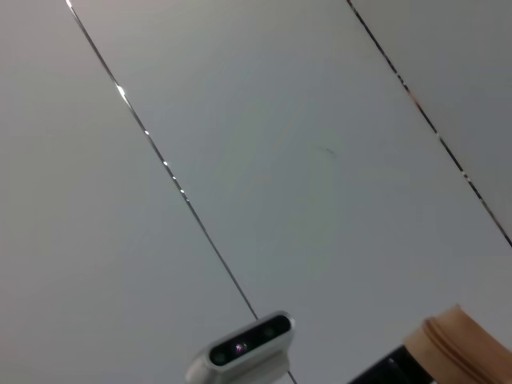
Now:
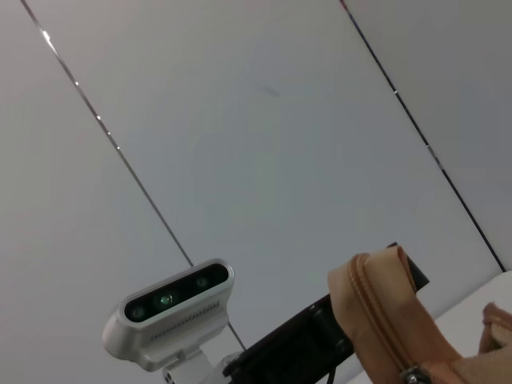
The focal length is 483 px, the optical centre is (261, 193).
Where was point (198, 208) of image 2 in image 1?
[259, 262]
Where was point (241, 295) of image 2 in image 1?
[299, 348]
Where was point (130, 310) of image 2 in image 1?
[214, 356]
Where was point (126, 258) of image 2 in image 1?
[192, 308]
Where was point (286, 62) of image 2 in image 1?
[342, 128]
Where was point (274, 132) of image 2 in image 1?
[331, 191]
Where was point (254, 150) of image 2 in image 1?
[311, 208]
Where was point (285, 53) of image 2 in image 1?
[340, 119]
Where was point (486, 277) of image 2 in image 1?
out of view
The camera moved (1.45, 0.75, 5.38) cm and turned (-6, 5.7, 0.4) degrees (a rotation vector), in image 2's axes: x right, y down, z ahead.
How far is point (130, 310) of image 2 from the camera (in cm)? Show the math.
Same point in image 1: (214, 356)
Lens distortion: small
Without the rotation = (214, 356) rotated by (6, -5.7, -0.4) degrees = (168, 304)
Disparity in x = 168 - 130 = 38 px
Pixels from centre = 168 - 261 = -93 px
Depth = (focal length * move right - pixels from centre * move ahead) / disparity = (483 * 1.45 - (-93) * 5.38) / 38 = (700.35 - (-500.34)) / 38 = 1200.69 / 38 = 31.6 cm
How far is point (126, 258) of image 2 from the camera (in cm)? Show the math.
Same point in image 1: (192, 308)
Lens distortion: small
Without the rotation = (192, 308) rotated by (6, -5.7, -0.4) degrees = (145, 258)
Disparity in x = 145 - 126 = 19 px
Pixels from centre = 145 - 261 = -116 px
Depth = (focal length * move right - pixels from centre * move ahead) / disparity = (483 * 1.45 - (-116) * 5.38) / 19 = (700.35 - (-624.08)) / 19 = 1324.43 / 19 = 69.7 cm
